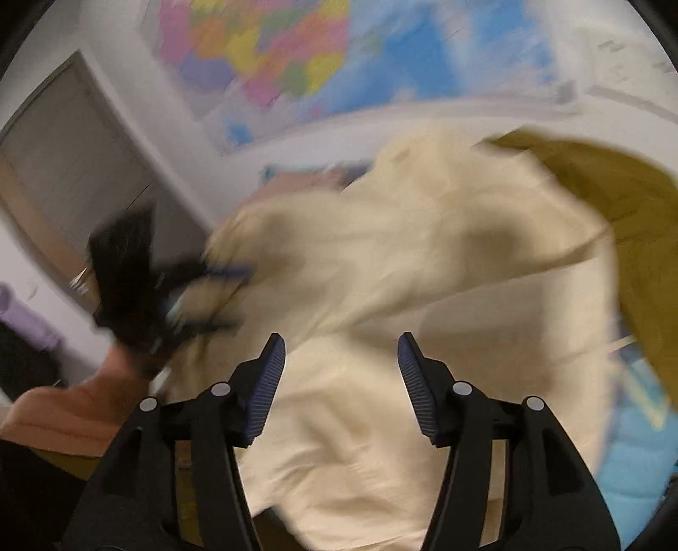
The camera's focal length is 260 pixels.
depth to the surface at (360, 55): 28.3 cm.
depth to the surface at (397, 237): 30.5 cm.
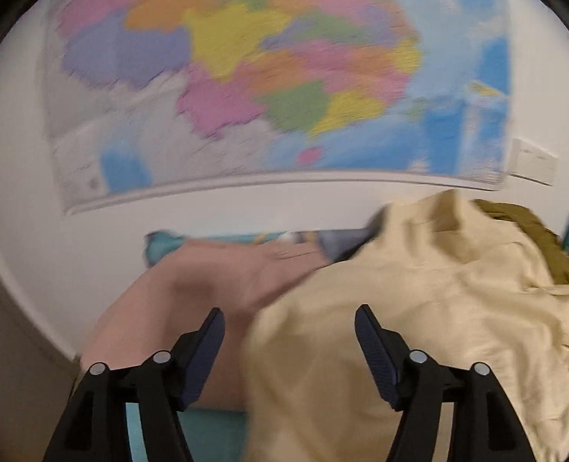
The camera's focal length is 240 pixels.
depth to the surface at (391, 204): 41.0 cm.
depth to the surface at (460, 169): 35.8 cm.
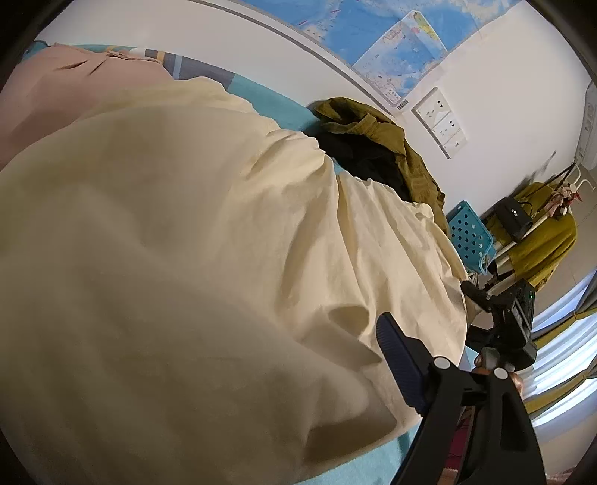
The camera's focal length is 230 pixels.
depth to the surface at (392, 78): 29.6 cm.
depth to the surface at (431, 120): 38.9 cm.
